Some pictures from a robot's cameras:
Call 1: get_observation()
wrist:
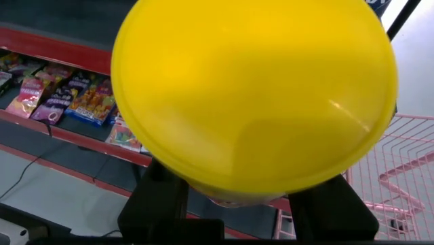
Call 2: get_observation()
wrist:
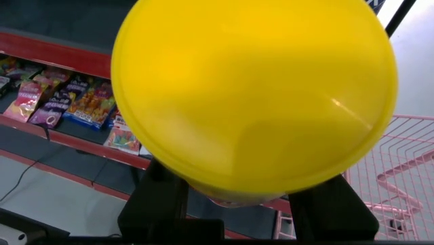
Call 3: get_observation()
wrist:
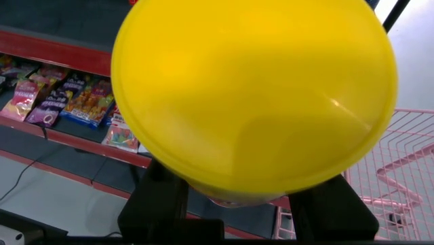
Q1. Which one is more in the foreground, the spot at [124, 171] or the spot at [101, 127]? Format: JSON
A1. {"estimate": "spot at [101, 127]"}

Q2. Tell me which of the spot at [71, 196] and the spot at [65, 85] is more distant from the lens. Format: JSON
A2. {"estimate": "spot at [71, 196]"}

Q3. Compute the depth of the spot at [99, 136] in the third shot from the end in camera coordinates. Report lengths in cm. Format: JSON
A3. {"estimate_cm": 75.3}

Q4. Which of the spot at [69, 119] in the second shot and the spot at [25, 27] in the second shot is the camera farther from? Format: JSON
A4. {"estimate": "spot at [69, 119] in the second shot"}

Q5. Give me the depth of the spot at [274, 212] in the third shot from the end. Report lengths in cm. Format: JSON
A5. {"estimate_cm": 97.3}

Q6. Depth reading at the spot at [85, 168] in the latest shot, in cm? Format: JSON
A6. {"estimate_cm": 111.8}

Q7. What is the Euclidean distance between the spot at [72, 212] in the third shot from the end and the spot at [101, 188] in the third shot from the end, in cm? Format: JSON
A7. {"estimate_cm": 16.1}

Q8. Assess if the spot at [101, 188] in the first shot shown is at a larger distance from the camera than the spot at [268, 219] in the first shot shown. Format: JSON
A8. {"estimate": true}

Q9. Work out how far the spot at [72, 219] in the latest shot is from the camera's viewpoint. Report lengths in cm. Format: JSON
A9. {"estimate_cm": 107.7}

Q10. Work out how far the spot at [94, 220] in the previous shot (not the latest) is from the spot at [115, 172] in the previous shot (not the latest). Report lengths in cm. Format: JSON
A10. {"estimate_cm": 23.8}

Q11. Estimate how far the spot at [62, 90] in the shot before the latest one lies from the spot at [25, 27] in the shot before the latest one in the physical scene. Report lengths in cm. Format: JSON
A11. {"estimate_cm": 51.7}

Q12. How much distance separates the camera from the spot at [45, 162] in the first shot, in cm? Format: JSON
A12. {"estimate_cm": 116.9}

